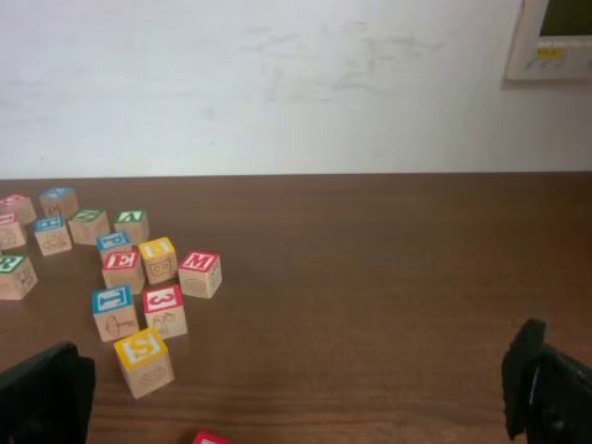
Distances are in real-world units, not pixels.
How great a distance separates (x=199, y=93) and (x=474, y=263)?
1.381 feet

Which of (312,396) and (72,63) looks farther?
(72,63)

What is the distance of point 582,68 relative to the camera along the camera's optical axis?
57.3 centimetres

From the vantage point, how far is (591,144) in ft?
2.097

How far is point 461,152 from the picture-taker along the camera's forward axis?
634mm

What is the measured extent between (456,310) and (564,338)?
83 millimetres

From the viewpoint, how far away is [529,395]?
86 mm

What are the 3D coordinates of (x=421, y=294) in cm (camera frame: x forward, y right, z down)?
(38.5, 11.8, 6.8)

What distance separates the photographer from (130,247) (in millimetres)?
397

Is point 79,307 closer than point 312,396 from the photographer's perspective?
No

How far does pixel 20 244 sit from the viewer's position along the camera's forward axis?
0.442 m

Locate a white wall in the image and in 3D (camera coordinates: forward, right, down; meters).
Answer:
(255, 74), at (0.558, -0.057, -0.207)

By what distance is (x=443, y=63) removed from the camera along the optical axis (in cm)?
56.5

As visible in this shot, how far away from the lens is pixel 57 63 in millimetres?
535

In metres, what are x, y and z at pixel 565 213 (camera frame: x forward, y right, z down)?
(0.532, 0.349, -0.010)

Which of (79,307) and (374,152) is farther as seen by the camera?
(374,152)

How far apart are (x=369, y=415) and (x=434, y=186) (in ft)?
1.336

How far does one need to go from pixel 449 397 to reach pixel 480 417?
0.85 inches
